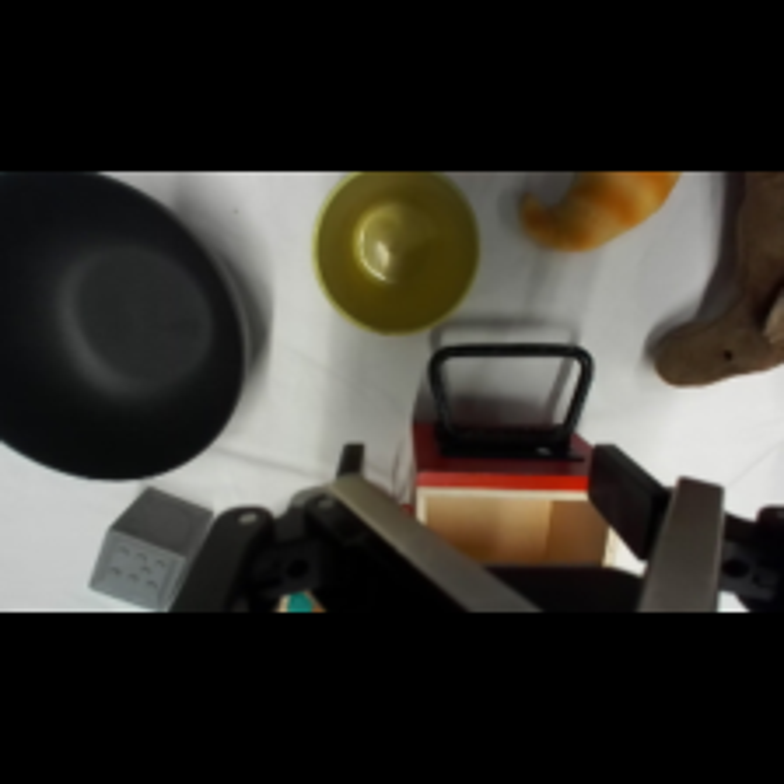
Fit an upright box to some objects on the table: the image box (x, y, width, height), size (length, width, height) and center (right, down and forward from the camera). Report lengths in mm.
- yellow bowl: [315, 172, 165, 164], [84, 82, 70], [4, -82, 245] mm

